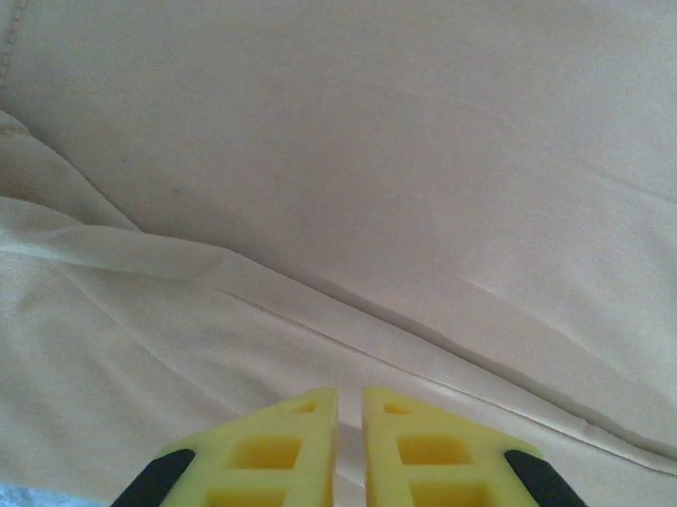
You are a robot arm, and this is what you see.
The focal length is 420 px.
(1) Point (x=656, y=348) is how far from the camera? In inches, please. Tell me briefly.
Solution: 5.6 inches.
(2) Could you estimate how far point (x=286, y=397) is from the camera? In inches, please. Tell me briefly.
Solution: 5.2 inches from the camera.
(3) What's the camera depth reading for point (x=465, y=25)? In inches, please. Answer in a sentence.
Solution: It's roughly 4.4 inches from the lens.
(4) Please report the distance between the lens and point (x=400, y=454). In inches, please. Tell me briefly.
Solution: 2.5 inches from the camera.
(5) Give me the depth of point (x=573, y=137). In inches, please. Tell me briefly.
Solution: Estimated at 4.8 inches.
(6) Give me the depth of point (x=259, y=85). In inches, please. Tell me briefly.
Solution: Roughly 4.3 inches from the viewpoint.
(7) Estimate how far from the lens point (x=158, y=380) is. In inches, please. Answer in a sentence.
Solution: The camera is 5.0 inches from point (x=158, y=380).
